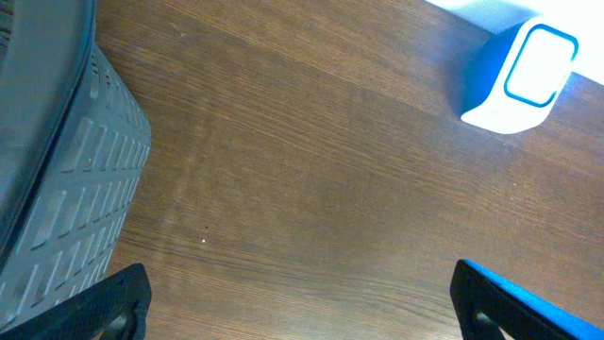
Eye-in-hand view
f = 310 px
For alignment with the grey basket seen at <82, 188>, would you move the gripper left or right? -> left
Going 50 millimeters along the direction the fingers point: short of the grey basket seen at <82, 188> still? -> yes
